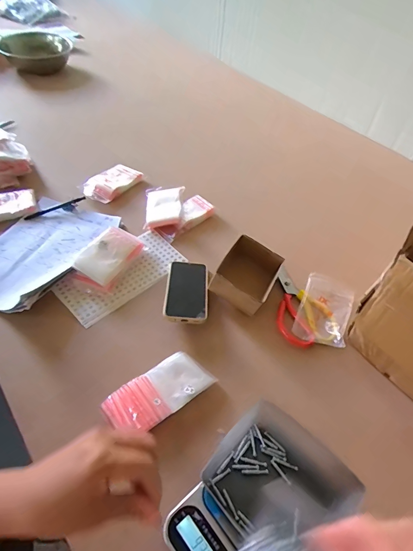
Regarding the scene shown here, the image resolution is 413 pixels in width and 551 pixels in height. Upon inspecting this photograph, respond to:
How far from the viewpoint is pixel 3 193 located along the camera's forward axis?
0.771 meters

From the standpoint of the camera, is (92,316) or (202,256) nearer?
(92,316)

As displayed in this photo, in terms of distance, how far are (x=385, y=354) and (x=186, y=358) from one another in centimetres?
32.7

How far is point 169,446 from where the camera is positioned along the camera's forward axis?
0.489 metres

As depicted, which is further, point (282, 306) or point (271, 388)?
point (282, 306)

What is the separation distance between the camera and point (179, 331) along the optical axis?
0.578 meters

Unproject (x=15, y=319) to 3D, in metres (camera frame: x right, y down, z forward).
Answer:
(-0.334, 0.076, 0.595)

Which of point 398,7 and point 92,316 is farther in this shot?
point 398,7

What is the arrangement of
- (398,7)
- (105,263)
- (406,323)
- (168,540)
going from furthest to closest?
(398,7) > (105,263) > (406,323) > (168,540)

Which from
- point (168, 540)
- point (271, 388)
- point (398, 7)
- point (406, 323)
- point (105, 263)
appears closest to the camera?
point (168, 540)

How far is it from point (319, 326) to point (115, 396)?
0.377m

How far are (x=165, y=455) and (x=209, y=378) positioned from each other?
0.124 meters

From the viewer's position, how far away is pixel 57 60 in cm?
124.5

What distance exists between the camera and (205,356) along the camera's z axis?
1.886 feet

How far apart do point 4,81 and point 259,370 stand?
4.360ft

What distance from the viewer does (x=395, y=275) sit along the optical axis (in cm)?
47.7

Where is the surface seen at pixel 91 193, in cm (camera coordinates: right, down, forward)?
(-28.0, -19.9, 83.1)

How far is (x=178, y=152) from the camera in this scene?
118.9 centimetres

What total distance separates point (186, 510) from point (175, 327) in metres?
0.258

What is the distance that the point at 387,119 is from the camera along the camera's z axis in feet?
3.478

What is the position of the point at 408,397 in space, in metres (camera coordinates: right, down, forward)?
(0.326, 0.197, 0.551)

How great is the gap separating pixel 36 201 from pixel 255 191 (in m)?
0.680

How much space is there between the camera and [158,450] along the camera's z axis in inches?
18.98
